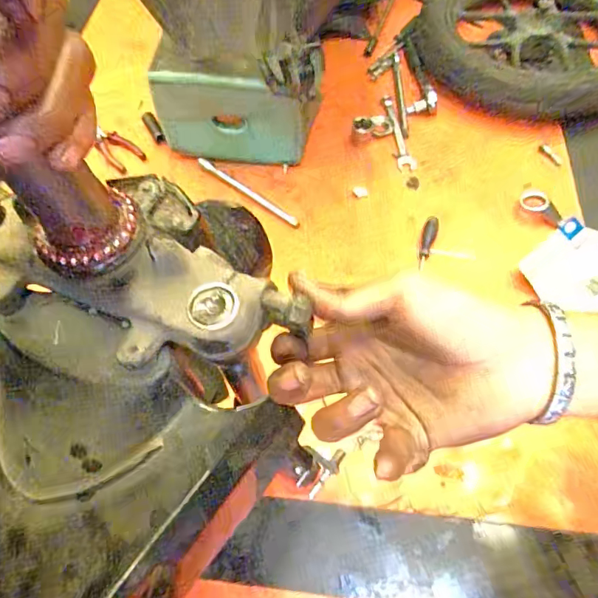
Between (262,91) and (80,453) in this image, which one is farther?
(262,91)

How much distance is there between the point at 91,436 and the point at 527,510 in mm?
583

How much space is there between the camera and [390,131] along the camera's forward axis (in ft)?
3.017

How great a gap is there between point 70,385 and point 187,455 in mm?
70

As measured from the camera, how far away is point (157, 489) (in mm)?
236

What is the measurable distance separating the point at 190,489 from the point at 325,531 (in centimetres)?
40.1

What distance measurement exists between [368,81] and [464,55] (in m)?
0.217

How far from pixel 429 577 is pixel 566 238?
0.562m

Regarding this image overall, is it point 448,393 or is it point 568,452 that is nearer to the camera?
point 448,393

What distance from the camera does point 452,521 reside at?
578mm

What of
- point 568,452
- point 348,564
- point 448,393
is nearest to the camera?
point 448,393

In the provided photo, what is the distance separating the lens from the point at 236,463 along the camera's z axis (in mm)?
250

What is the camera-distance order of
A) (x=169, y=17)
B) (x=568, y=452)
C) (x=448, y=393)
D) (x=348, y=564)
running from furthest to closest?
(x=169, y=17) → (x=568, y=452) → (x=348, y=564) → (x=448, y=393)

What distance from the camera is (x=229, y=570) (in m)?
0.555

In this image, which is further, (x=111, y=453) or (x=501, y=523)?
(x=501, y=523)

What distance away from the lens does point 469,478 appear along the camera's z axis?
598 millimetres

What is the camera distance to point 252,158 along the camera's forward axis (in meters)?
0.888

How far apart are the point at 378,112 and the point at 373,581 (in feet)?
2.804

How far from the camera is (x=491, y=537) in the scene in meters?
0.569

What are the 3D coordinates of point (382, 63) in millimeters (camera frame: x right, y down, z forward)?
(195, -548, 1040)

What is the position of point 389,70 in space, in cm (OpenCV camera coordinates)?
(20.8, -52.5, 102.6)

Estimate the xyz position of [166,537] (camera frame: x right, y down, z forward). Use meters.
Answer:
(-0.070, 0.127, 0.237)

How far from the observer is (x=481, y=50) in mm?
1019
